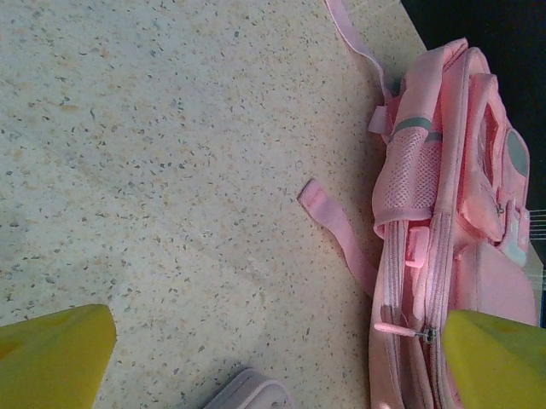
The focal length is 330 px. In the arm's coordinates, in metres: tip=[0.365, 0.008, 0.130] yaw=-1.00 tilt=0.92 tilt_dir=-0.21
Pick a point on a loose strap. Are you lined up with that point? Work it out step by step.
Loose strap: pixel (333, 226)
Going straight down, the gripper lands at: (131, 287)
Offset right in the picture ≈ 0.168 m
Offset up in the picture ≈ 0.040 m
Picture right, in the arm's axes = (cos(yaw), sin(yaw)) = (cos(-1.00), sin(-1.00)) = (0.540, -0.841)
Picture up, in the arm's axes = (-sin(yaw), cos(yaw)) = (0.841, 0.540)
Move = offset right × picture right + offset up × picture up = 0.168 × (0.540, -0.841) + 0.040 × (0.841, 0.540) = (0.124, -0.120) m
New position = tip + move = (0.365, 0.008) + (0.124, -0.120) = (0.489, -0.112) m
Length of the move = √(0.124² + (-0.120)²) = 0.173 m
Lined up (within 0.02 m)? 0.173 ≥ 0.02, so no
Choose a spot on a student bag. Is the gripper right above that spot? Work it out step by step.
Student bag: pixel (452, 213)
Going straight down, the gripper lands at: (131, 287)
Offset right in the picture ≈ 0.230 m
Offset up in the picture ≈ 0.049 m
Picture right, in the arm's axes = (cos(yaw), sin(yaw)) = (cos(-1.00), sin(-1.00)) = (0.540, -0.841)
Picture up, in the arm's axes = (-sin(yaw), cos(yaw)) = (0.841, 0.540)
Move = offset right × picture right + offset up × picture up = 0.230 × (0.540, -0.841) + 0.049 × (0.841, 0.540) = (0.165, -0.167) m
New position = tip + move = (0.365, 0.008) + (0.165, -0.167) = (0.530, -0.159) m
Length of the move = √(0.165² + (-0.167)²) = 0.235 m
Lined up (within 0.02 m)? 0.235 ≥ 0.02, so no
